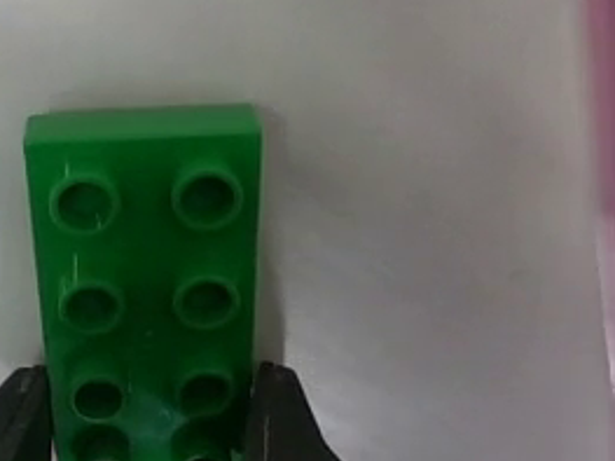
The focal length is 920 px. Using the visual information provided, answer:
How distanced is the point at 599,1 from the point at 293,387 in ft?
0.224

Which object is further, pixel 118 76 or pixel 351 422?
pixel 351 422

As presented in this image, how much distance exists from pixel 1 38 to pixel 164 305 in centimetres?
4.4

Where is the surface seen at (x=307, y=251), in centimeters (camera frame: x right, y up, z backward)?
(0.0, -0.3, -14.5)

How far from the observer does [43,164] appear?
11.9 centimetres

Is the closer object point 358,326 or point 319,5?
point 319,5

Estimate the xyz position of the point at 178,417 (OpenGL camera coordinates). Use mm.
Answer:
(-20, -29, -142)

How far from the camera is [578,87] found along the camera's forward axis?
0.141 meters

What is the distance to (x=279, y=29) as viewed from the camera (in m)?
0.129

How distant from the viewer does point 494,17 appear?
0.440 ft

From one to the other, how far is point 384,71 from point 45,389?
0.067m

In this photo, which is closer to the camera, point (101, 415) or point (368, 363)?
point (101, 415)

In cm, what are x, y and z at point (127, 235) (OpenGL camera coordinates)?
(-2.5, -0.1, -12.6)

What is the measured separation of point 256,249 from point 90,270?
0.078 ft

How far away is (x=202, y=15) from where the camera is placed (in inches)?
4.98

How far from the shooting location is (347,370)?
15.6cm

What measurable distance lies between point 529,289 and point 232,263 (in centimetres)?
5.1

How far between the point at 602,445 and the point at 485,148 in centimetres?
6.4

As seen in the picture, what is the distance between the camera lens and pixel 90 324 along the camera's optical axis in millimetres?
129

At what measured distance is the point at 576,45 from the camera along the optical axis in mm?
138

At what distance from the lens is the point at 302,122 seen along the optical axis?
0.136 metres
